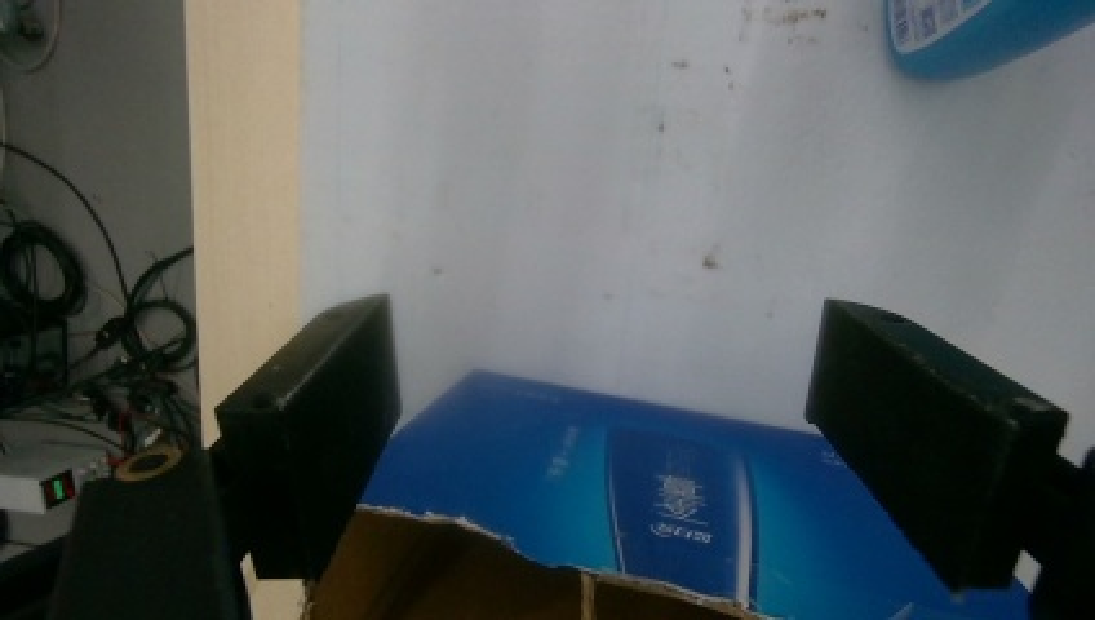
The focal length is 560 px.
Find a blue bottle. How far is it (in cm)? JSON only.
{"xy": [956, 37], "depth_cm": 21.2}
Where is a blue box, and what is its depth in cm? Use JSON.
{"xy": [628, 489], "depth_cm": 22.2}
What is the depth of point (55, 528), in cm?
126.1
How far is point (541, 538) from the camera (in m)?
0.18
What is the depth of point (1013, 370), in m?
0.28
